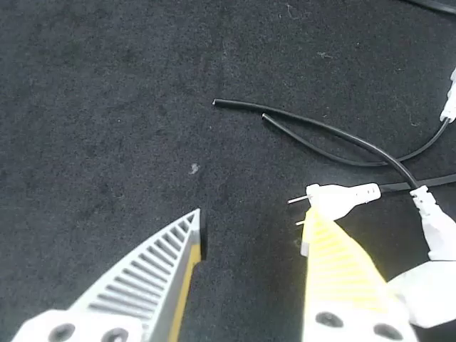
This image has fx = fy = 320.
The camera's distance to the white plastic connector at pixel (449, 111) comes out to 19.2 centimeters.
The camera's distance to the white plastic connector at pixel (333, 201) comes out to 17.5 centimeters.
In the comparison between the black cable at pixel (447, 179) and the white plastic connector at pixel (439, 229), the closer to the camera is the white plastic connector.
